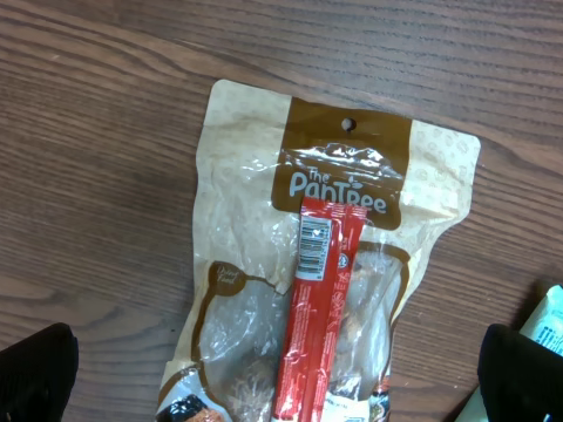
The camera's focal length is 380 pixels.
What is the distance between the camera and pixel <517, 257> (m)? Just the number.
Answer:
0.235
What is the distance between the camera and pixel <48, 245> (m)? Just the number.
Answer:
0.229
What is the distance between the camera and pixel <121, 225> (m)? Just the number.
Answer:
0.227
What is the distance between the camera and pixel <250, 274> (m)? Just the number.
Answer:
0.218
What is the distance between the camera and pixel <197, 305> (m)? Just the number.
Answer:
0.221
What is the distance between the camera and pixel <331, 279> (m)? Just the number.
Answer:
0.201
